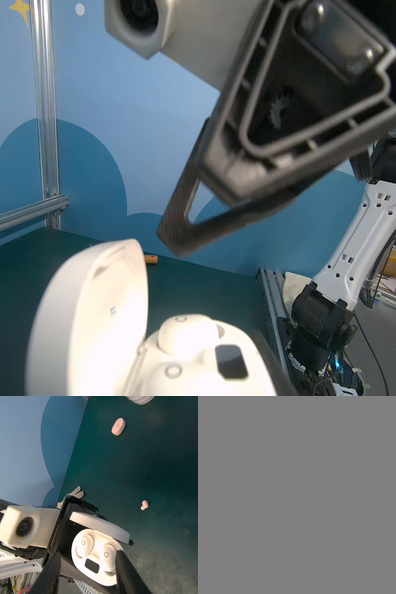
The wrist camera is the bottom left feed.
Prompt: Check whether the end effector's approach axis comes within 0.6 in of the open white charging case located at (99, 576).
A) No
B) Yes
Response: A

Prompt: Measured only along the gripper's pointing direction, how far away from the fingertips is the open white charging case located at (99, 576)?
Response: 0.6 cm.

